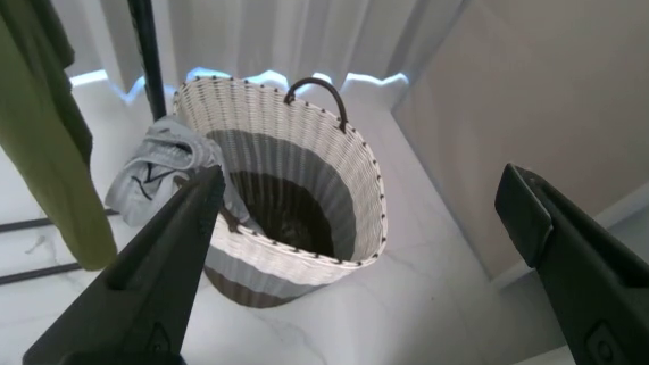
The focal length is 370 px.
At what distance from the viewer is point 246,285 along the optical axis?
833 millimetres

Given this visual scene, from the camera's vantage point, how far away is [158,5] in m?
1.107

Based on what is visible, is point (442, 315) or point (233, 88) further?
point (442, 315)

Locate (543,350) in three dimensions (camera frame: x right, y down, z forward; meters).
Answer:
(0.682, 0.523, 1.105)

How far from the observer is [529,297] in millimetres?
1200

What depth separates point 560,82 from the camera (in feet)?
3.123

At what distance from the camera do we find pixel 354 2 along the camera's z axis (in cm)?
127.8

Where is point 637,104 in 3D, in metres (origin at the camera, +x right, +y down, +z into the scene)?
(0.709, -0.178, 0.803)

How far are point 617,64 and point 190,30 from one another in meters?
1.222

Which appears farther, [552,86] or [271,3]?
[271,3]

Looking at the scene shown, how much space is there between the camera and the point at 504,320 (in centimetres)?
113.4

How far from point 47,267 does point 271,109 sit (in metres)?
0.685

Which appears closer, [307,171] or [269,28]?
[307,171]

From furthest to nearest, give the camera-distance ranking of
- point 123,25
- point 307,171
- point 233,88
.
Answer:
point 123,25
point 307,171
point 233,88

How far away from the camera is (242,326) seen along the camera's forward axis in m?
0.946

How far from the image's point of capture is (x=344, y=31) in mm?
1375

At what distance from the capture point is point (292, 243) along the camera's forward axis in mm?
1067

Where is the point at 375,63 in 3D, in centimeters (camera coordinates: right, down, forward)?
(22.2, -51.8, 158.7)

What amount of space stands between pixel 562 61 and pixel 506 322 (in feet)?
2.574

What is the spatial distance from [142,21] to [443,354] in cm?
106.4

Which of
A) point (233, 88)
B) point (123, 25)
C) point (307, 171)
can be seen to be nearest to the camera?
point (233, 88)

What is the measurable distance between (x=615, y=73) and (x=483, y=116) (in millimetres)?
388

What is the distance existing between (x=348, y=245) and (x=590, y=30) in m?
0.794
